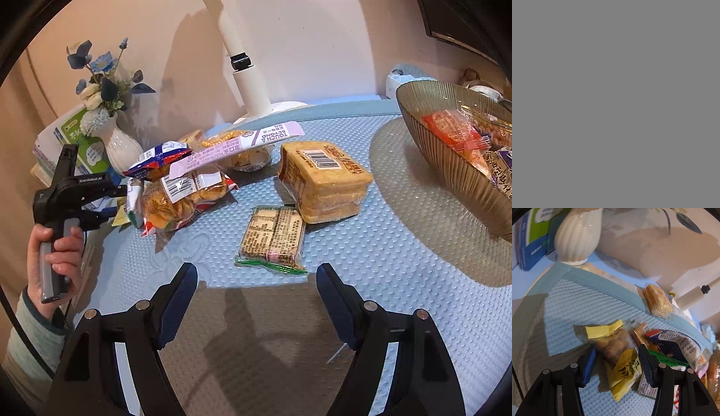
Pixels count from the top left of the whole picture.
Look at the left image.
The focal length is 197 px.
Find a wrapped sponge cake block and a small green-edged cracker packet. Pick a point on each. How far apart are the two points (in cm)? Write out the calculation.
Wrapped sponge cake block: at (323, 179), depth ≈ 12.4 cm
Small green-edged cracker packet: at (272, 240), depth ≈ 14.2 cm
Difference in the image plane ≈ 5.4 cm
Depth difference = 14.2 - 12.4 = 1.8 cm
Total distance = √(difference in the image plane² + depth difference²) = √(5.4² + 1.8²) = 5.7 cm
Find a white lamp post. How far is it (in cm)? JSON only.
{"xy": [246, 80], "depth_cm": 29.3}
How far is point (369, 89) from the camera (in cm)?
31.0
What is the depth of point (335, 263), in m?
0.13
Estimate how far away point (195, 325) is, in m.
0.14
